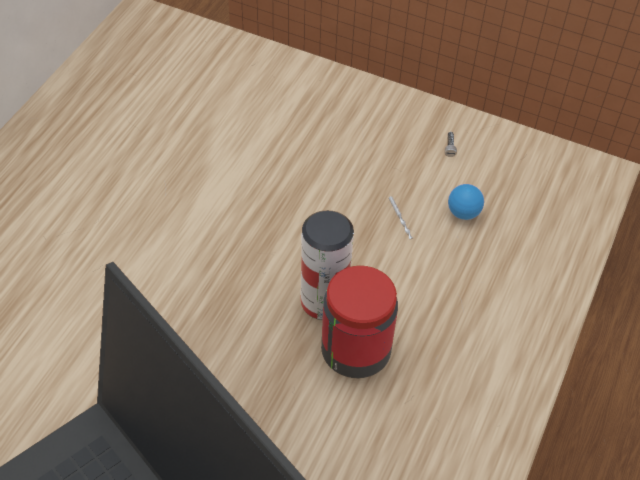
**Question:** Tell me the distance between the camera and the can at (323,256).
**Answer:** It's 1001mm away.

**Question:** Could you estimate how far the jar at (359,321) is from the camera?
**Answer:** I'd estimate 968mm.

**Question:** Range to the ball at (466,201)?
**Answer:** 1159mm from the camera.

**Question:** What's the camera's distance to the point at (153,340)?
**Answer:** About 856mm.

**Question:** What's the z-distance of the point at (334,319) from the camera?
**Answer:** About 987mm.

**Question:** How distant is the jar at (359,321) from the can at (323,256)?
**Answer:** About 79mm, straight-line.

